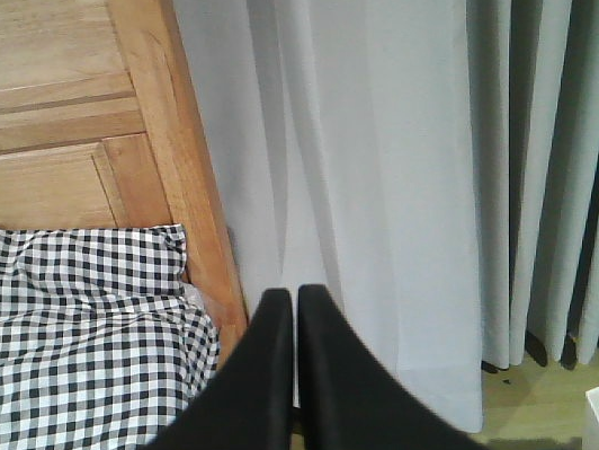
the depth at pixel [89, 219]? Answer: approximately 0.824 meters
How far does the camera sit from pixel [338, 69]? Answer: approximately 0.785 meters
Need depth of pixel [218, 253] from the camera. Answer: approximately 0.850 meters
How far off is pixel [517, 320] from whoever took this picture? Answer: approximately 1.178 meters
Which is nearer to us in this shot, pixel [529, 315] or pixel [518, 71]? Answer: pixel [518, 71]
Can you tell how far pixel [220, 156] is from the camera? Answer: approximately 0.885 meters
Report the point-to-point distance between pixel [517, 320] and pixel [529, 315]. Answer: approximately 0.099 meters
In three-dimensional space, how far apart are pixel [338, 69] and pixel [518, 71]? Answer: approximately 0.344 meters
